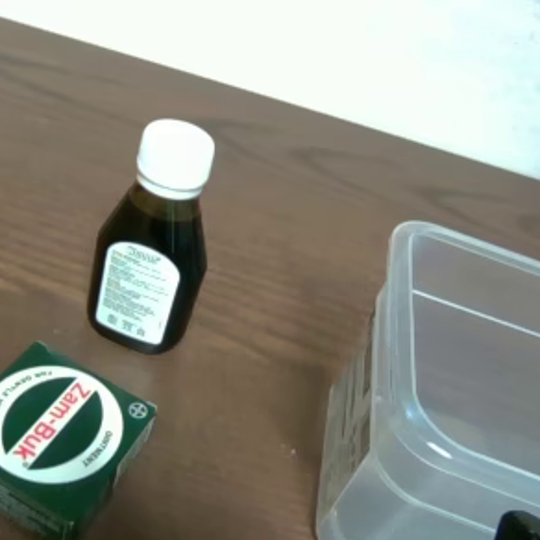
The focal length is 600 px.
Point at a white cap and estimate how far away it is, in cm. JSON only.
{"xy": [176, 150], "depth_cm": 24.2}
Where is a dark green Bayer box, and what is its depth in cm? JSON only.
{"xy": [36, 450], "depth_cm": 22.9}
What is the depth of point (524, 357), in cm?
28.1
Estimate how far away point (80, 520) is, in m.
0.219
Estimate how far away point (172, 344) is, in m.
0.308
